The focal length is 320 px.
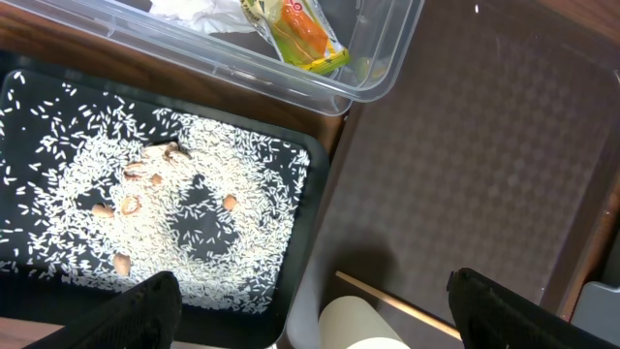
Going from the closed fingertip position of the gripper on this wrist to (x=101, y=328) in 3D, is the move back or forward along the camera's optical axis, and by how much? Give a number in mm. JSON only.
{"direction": "back", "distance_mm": 30}

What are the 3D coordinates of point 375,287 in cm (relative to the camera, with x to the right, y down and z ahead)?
(6.4, 11.3, 31.7)

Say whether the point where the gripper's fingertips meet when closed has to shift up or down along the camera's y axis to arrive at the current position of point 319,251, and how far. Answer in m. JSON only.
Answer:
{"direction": "down", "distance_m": 0.040}

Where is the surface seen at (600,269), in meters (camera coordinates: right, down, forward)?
(0.335, 0.110, 0.363)

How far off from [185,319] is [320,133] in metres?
0.21

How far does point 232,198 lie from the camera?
28.2 cm

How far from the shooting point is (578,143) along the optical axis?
33.6 cm

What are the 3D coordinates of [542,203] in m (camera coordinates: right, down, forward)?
(0.249, 0.030, 0.338)

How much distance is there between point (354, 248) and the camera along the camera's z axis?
0.31m

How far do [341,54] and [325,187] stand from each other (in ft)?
0.38

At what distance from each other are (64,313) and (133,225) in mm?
84

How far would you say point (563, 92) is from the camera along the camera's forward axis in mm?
326

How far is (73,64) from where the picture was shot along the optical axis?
250 millimetres

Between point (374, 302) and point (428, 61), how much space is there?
24.3 centimetres

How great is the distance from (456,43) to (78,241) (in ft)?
1.26

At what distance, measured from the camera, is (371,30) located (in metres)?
0.26

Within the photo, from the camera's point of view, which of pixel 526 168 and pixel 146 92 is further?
pixel 526 168

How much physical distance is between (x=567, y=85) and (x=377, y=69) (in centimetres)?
26.4

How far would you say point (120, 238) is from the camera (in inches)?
10.64

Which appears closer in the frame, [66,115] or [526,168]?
[66,115]

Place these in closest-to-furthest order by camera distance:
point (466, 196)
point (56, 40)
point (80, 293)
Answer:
1. point (56, 40)
2. point (80, 293)
3. point (466, 196)

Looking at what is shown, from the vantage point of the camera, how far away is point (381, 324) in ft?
0.85

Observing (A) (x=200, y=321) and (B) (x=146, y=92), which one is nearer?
(B) (x=146, y=92)

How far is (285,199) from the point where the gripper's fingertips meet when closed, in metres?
0.20

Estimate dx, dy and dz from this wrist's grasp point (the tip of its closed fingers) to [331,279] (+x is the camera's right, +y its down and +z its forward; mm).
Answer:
(20, 69, 213)

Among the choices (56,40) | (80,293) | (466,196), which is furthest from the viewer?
(466,196)

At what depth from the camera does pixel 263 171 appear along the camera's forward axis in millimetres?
284
